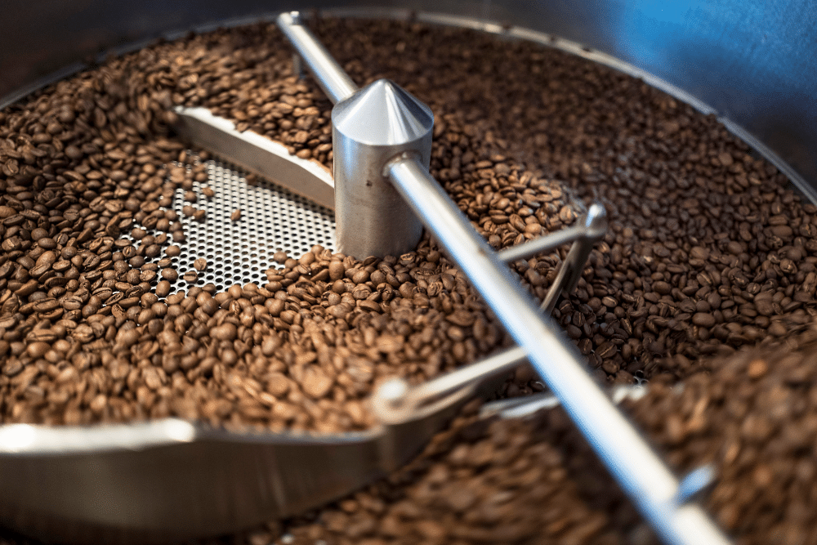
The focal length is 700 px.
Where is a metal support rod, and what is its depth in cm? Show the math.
Position in the image: (573, 256)
Endpoints: (541, 306), (606, 215)
Size in pixels = √((606 − 541)² + (306 − 215)²) = 112 px
True size ≈ 5.7 cm
Distance from the camera = focal length × true size / size in pixels = 700 × 5.7 / 112 = 35.6 cm
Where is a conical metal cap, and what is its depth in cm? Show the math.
Position in the image: (382, 116)
Endpoints: (332, 113), (433, 118)
Size in pixels = √((433 − 332)² + (118 − 113)²) = 101 px
True size ≈ 5.8 cm
Distance from the camera = focal length × true size / size in pixels = 700 × 5.8 / 101 = 40.2 cm
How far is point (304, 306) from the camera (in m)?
0.423
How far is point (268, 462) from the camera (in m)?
0.304
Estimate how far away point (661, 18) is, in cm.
56.5
